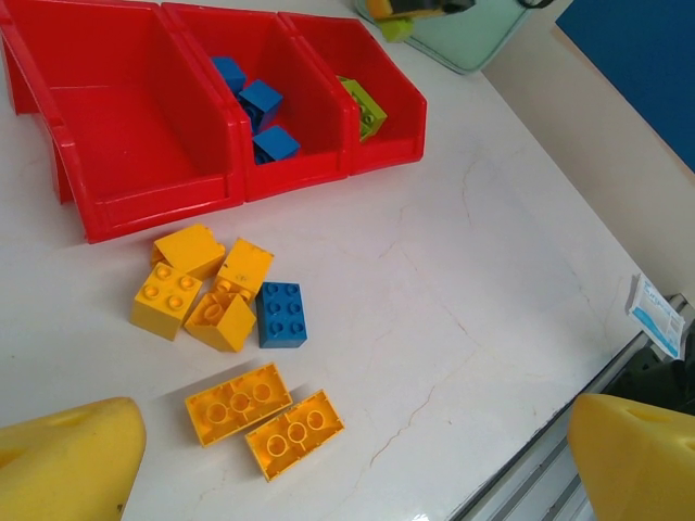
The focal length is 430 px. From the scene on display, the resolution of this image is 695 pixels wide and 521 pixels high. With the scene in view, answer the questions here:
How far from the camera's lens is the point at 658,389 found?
0.45 meters

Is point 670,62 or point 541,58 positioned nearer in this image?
point 670,62

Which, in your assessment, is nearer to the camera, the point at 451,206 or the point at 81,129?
the point at 81,129

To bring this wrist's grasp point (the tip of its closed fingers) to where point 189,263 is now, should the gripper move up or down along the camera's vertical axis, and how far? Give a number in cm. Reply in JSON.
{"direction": "up", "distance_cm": 3.3}

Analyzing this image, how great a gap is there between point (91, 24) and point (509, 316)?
0.48 metres

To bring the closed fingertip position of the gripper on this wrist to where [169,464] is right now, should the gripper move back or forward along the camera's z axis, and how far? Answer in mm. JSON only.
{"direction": "forward", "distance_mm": 163}

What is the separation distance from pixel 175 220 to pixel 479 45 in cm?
62.7

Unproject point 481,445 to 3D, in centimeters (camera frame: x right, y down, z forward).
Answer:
(11.5, 16.0, 36.6)

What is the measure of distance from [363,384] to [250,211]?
179 mm

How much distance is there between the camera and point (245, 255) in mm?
319

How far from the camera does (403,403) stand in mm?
351

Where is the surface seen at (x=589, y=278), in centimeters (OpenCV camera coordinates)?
(33.5, 2.6, 59.0)

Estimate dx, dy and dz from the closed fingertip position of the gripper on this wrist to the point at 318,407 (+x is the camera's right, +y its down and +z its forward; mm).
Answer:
(-22, 68, 203)

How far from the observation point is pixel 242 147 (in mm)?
331

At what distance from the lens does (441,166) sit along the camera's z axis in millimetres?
563

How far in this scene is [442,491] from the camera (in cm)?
32.7

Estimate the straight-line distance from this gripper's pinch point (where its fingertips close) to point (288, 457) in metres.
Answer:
0.20

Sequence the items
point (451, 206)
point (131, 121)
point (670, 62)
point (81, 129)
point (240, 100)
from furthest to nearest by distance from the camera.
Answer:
point (670, 62) > point (451, 206) > point (240, 100) > point (131, 121) > point (81, 129)

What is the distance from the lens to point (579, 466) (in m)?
0.09

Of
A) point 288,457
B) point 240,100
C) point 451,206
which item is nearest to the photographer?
point 288,457

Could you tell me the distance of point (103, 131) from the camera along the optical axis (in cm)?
35.8

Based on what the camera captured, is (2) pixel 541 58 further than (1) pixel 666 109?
Yes

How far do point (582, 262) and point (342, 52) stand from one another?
435 mm

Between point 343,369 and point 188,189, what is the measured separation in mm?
183

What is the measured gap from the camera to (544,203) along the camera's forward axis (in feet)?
2.11

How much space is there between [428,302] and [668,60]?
582mm

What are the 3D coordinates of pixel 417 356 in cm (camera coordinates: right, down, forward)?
(6.2, 8.7, 38.2)
